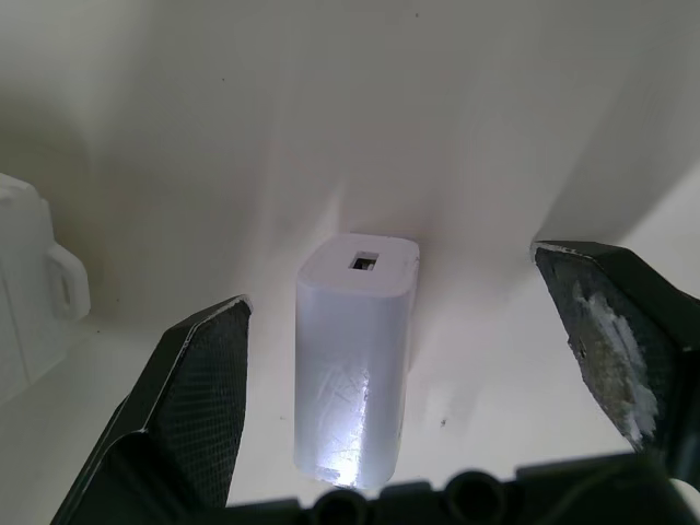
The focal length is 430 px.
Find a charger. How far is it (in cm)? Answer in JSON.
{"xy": [356, 373], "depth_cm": 8.8}
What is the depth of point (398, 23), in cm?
9.2
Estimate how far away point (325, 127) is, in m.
0.104
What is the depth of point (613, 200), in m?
0.097
